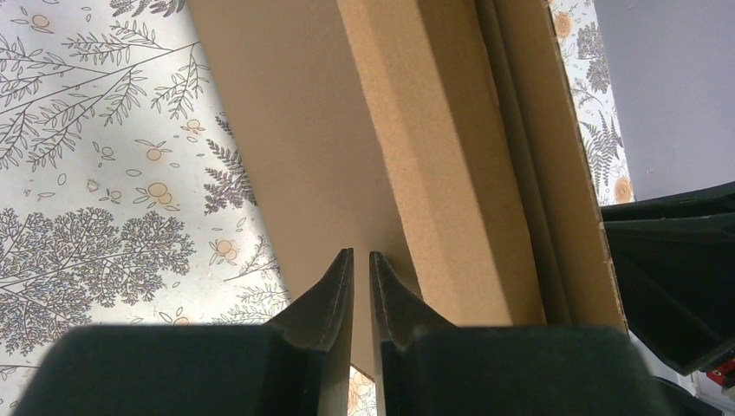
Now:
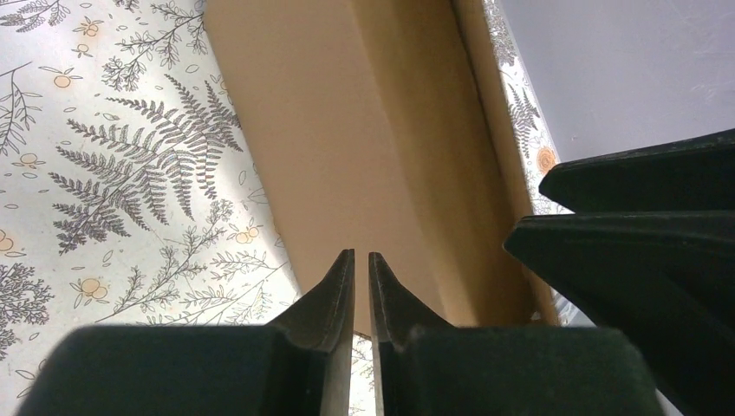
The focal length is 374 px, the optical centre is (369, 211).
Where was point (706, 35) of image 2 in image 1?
out of view
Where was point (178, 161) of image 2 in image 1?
hidden
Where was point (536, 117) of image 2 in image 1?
[619, 146]
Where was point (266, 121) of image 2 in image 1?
hidden
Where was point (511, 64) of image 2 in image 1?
[604, 92]
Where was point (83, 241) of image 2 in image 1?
[225, 206]
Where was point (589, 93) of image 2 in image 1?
[675, 129]
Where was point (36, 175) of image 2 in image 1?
[197, 140]
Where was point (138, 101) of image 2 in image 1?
hidden
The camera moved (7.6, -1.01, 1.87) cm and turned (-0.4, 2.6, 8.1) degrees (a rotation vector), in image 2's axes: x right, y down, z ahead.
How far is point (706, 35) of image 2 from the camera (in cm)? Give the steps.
Match in image 1: out of view, so can't triangulate
Depth: about 39.9 cm
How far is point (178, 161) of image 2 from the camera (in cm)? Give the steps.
Match in image 1: hidden, so can't triangulate
Depth: about 28.4 cm
